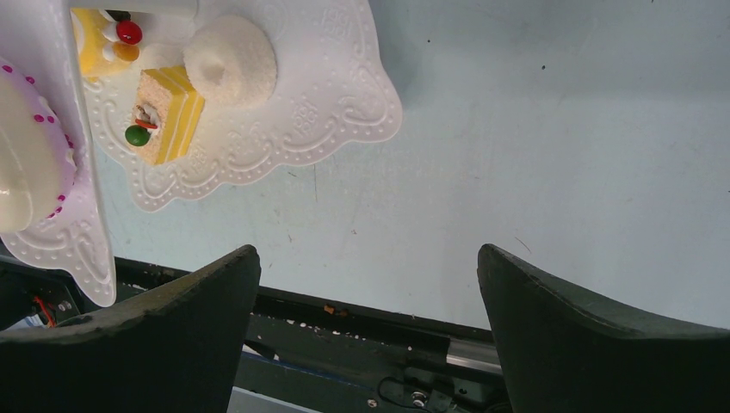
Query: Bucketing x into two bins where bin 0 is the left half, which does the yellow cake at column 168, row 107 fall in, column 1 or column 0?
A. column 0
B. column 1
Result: A.
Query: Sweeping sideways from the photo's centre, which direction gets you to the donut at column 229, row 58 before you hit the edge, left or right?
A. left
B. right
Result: A.
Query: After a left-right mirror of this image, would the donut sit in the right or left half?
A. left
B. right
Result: B.
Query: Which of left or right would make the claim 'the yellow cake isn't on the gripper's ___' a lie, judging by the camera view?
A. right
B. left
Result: B.
